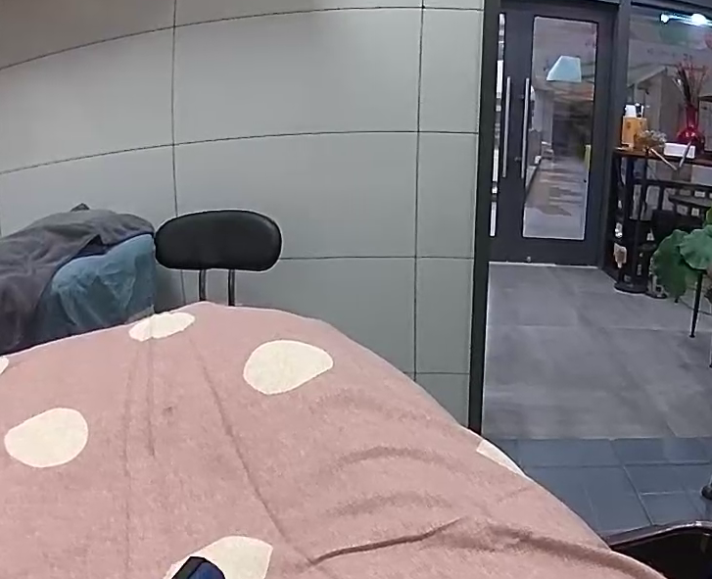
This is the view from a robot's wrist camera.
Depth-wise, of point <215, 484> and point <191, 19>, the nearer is point <215, 484>.
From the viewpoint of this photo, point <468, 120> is 134 cm away.
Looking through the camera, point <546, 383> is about 244 cm away.
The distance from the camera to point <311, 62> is 134 cm.
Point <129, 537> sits 32 cm from the camera.
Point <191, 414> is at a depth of 42 cm.
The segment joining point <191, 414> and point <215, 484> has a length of 7 cm.
